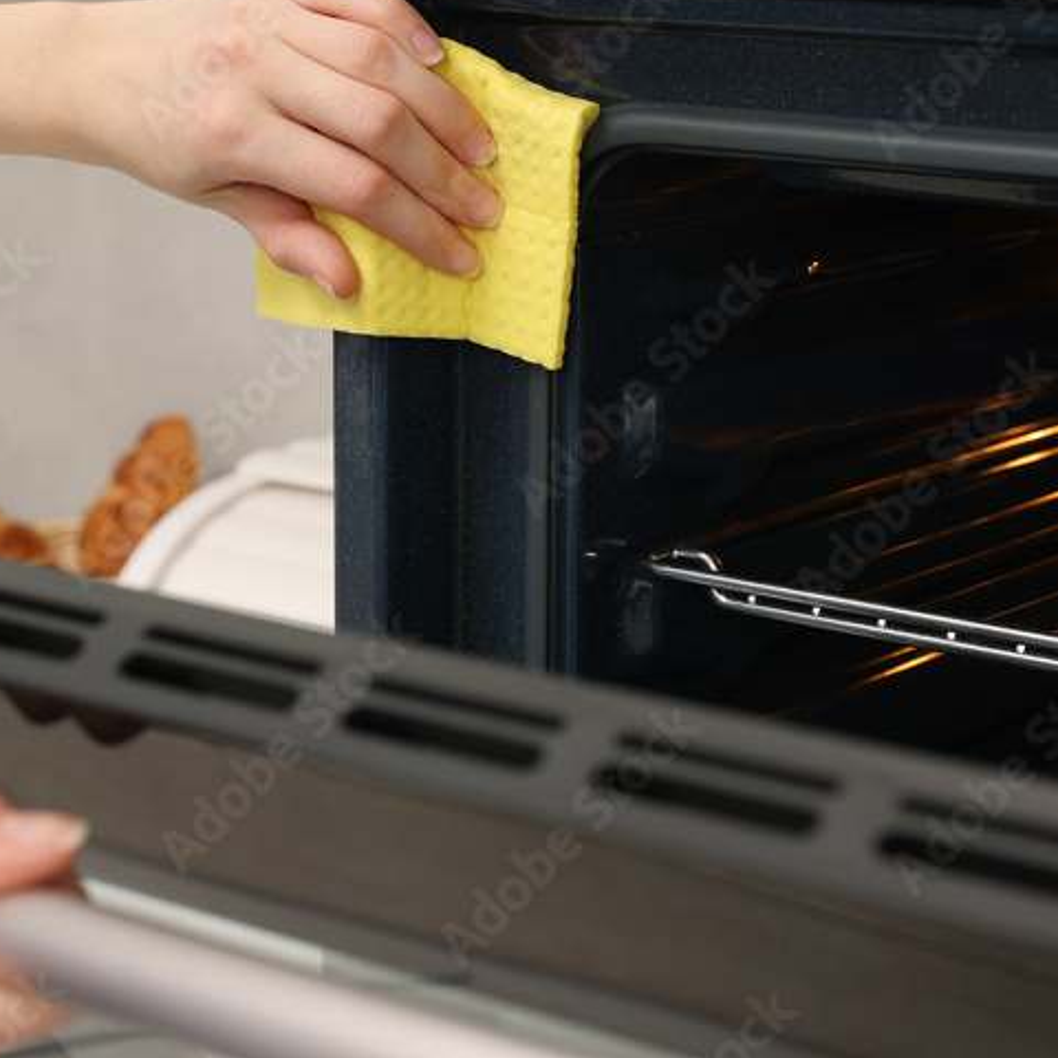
<question>Check which of the bread located at (139, 494) and the yellow cleaning cloth located at (505, 252) is farther from the camera.</question>
<answer>The bread lies farther out.</answer>
<question>Depth reading at the surface at (979, 805)?</question>
<answer>Around 73.1 cm.</answer>
<question>Compute the depth of the surface at (483, 616) in camera coordinates.</question>
<answer>Looks like 100.4 cm.</answer>
<question>How far away from the viewer does the surface at (89, 402) sit?</question>
<answer>Around 187.0 cm.</answer>
<question>How far from the camera would you say the surface at (344, 203) is?</question>
<answer>96.8 cm from the camera.</answer>
